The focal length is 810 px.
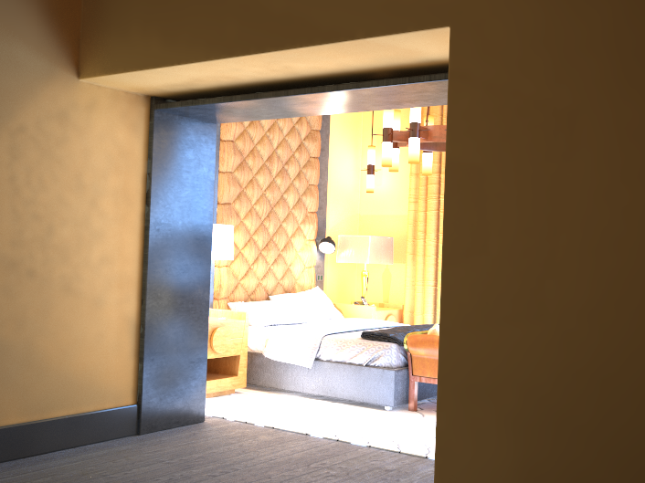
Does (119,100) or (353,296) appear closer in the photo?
(119,100)

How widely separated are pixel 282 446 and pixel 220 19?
2595mm

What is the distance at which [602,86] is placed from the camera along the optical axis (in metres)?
3.02

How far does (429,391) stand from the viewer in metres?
6.68

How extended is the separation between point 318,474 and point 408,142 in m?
3.10

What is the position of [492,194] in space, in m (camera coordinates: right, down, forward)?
(0.70, -0.19, 3.28)

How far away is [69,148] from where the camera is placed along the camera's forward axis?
4868 millimetres

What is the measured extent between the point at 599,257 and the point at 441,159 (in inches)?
227

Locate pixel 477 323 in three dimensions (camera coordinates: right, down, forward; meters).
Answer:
(0.64, 0.34, 3.30)

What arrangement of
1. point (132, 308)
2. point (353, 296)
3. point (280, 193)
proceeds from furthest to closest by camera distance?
point (353, 296), point (280, 193), point (132, 308)

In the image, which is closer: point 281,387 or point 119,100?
point 119,100

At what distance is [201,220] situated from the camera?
569cm

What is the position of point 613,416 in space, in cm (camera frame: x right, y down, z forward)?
(108, 65, 296)

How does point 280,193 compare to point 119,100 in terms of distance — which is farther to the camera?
point 280,193

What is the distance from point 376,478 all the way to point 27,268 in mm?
2280

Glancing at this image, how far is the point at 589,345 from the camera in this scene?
9.90 feet

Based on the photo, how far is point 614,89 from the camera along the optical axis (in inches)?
118

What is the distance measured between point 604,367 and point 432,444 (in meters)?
2.41

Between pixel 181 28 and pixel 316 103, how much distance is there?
0.91m

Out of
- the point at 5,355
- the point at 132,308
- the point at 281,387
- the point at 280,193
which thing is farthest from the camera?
the point at 280,193

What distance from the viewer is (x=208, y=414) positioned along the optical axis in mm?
5988

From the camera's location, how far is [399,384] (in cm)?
630

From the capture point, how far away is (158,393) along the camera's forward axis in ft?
17.7
